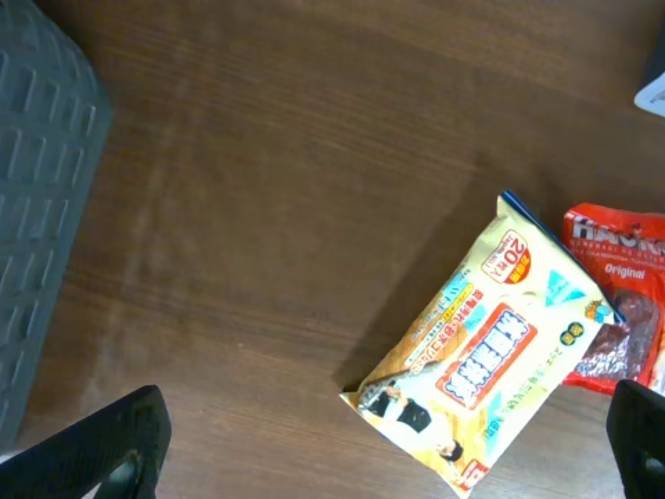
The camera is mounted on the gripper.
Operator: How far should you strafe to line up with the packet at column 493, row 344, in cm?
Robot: right 7.9 centimeters
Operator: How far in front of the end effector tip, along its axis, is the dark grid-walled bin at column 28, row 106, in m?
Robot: 0.176 meters
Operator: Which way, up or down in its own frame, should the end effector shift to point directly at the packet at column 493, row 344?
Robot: down
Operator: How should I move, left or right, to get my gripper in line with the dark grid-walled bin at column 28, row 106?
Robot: left
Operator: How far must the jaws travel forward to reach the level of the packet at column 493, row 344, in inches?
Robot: 8.2 inches
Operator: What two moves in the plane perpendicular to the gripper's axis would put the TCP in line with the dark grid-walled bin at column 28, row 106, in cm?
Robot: left 19.4 centimeters / up 3.7 centimeters
